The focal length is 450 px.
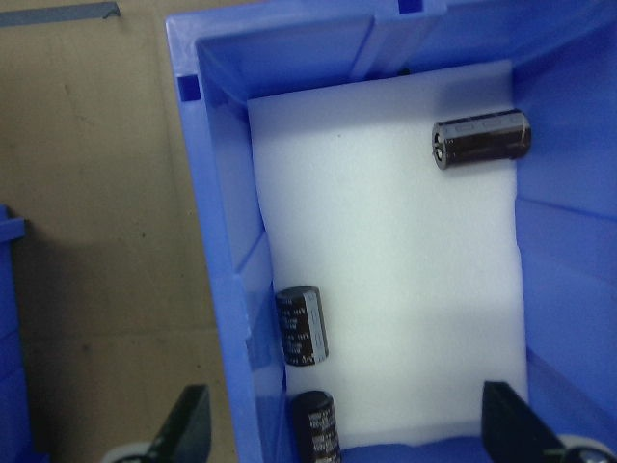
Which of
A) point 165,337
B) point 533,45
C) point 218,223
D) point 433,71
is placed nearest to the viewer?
point 218,223

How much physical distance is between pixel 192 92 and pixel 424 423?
274 mm

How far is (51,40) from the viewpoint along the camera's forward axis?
0.311 metres

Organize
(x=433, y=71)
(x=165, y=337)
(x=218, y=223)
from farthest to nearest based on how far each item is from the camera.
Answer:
(x=165, y=337)
(x=433, y=71)
(x=218, y=223)

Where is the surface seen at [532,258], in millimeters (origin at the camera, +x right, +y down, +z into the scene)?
(140, 18, 284)

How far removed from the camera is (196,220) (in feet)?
1.076

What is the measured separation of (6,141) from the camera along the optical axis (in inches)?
12.66

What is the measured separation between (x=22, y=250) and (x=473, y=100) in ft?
1.109

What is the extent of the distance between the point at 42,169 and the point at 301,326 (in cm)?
22.1

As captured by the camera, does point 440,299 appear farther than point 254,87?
Yes

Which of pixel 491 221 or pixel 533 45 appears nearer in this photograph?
pixel 533 45

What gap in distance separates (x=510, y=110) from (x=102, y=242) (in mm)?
295

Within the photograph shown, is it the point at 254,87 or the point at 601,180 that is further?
the point at 254,87

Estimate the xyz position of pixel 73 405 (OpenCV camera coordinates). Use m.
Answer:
(-0.188, 0.138, 0.351)

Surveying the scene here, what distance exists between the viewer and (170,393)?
34.9 cm

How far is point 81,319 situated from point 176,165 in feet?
0.461

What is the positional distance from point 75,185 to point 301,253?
0.174 metres

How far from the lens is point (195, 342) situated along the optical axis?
0.342m

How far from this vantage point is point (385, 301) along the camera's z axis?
0.311 m

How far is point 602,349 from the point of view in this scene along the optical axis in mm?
229

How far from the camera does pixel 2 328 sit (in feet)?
1.050

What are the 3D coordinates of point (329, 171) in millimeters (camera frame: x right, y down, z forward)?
(11, -40, 297)

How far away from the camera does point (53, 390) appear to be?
349 mm
